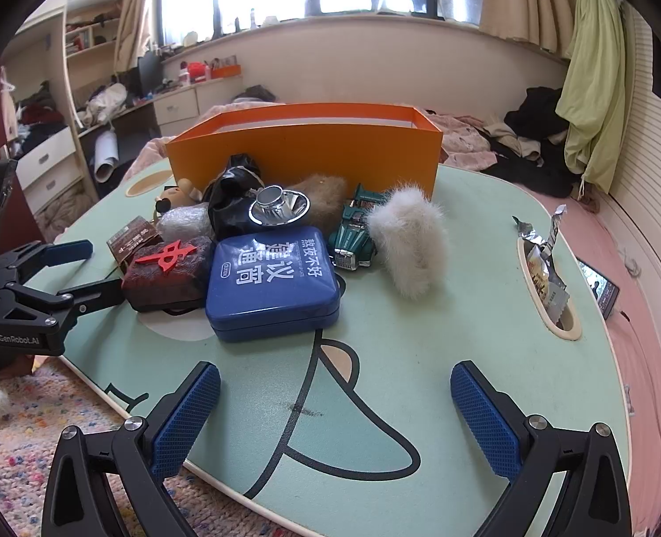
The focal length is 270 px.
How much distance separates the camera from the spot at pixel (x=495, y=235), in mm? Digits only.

202

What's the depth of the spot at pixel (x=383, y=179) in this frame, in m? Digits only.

0.220

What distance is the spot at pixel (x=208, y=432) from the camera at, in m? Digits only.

0.102

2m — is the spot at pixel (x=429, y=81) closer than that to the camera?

yep

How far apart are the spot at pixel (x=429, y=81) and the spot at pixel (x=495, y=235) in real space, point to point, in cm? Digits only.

128.8

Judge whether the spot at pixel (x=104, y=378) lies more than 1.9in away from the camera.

yep

